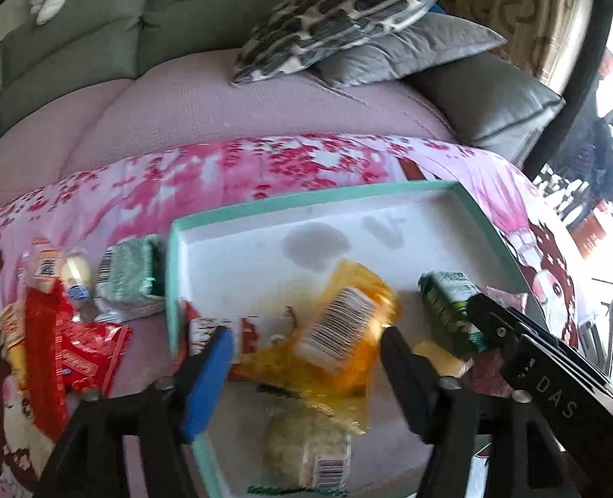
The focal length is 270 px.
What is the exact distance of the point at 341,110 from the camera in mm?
361

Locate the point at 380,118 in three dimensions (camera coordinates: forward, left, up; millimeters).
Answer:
(370, -115, 203)

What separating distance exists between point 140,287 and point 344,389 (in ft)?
0.485

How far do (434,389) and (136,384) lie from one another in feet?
0.609

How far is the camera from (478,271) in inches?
8.65

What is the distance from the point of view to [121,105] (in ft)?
1.258

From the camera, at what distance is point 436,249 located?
0.757ft

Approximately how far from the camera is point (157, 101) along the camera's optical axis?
365mm

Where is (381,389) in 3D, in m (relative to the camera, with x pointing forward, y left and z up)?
(0.159, -0.052, -0.095)

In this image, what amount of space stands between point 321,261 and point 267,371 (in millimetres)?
106

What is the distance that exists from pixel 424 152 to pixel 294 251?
0.245m

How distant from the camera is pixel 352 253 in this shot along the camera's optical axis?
0.219 m

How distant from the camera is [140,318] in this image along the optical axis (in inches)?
6.76

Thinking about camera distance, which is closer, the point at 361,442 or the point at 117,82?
the point at 361,442

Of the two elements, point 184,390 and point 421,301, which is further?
point 421,301

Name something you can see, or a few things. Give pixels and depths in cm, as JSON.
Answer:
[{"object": "orange snack packet", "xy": [340, 311], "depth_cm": 13.0}, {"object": "pink floral cloth", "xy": [218, 172], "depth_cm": 26.2}]

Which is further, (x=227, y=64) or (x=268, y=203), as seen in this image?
(x=227, y=64)

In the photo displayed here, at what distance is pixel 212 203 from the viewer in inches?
9.36
